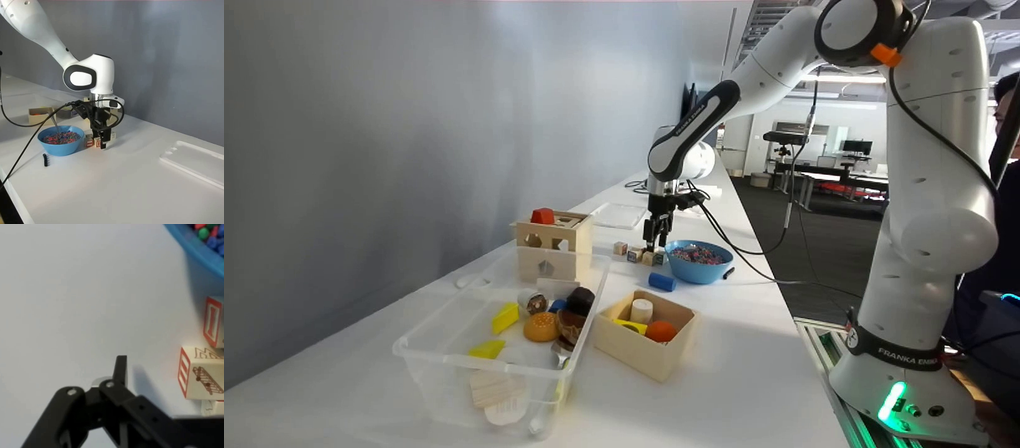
Question: Determine whether the skateboard-picture block seen at (208, 381) is positioned farther from the camera than the point at (160, 398).
Answer: no

Question: does the point at (141, 425) exceed 2 in in distance from the camera
Answer: yes

Question: What distance separates the point at (126, 283) from the camera?
Answer: ~6.3 in

Question: What depth would a depth sensor at the camera report for the point at (62, 363)?
Answer: ~7.3 in

Question: Checking: how far is the point at (3, 434) from my camera right now?
Answer: ~8.4 in

